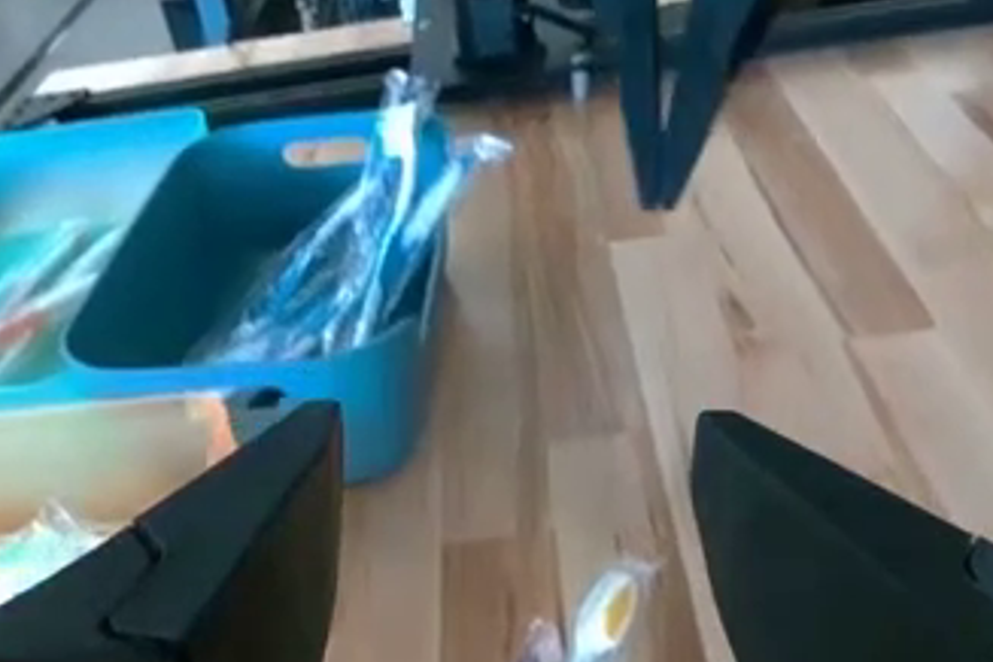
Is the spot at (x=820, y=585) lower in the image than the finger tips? yes
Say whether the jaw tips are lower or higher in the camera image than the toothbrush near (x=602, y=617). higher
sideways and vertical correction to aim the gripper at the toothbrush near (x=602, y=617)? right by 4.8cm, down by 16.3cm
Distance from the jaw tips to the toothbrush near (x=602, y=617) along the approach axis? 18.3cm
